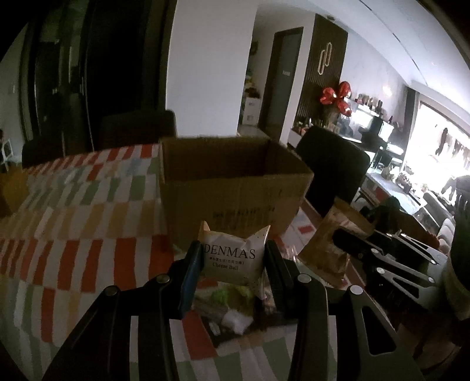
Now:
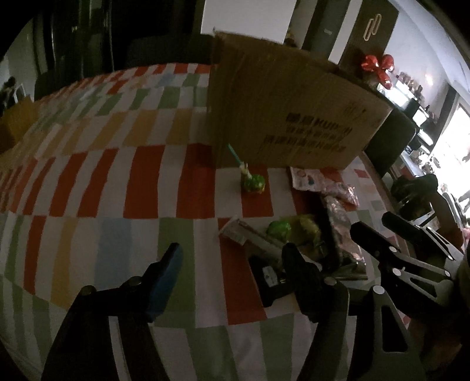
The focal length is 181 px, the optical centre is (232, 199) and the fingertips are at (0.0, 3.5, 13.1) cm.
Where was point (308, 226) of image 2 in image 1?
[243, 291]
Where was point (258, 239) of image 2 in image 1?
[203, 305]
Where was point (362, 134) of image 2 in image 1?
[288, 205]
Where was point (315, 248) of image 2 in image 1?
[249, 306]
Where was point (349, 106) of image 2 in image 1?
[265, 193]
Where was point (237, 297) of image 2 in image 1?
[195, 342]
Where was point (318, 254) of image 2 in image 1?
[252, 310]
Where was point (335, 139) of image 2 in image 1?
[262, 218]
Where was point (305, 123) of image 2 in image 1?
[230, 216]
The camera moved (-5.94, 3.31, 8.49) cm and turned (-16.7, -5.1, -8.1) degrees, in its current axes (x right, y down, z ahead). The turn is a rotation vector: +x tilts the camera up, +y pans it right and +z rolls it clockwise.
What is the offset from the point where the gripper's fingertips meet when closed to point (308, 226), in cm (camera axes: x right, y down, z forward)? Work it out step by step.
Match in image 1: (243, 291)
Lens distortion: too large to triangulate
Estimated depth: about 18.3 cm
Right of the camera: about 8.2 cm
Down from the camera: about 2.9 cm
Offset = (right, down, depth) - fingertips = (8.2, 2.9, 18.3) - (0.0, 3.5, 13.1) = (8.2, -0.6, 5.2) cm
Between the fingers? no
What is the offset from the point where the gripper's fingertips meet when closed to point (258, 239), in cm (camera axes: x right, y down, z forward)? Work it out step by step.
Match in image 1: (203, 305)
Lens distortion: too large to triangulate
Estimated depth: about 16.6 cm
Right of the camera = (x - centre x) * depth / focal length = (258 - 232) * 16.6 / 181 = 2.4 cm
Down from the camera = (y - centre y) * depth / focal length = (239 - 199) * 16.6 / 181 = 3.7 cm
Offset = (right, down, depth) - fingertips = (2.4, 3.7, 16.6) - (0.0, 3.5, 13.1) = (2.4, 0.2, 3.5) cm
Between the fingers? no
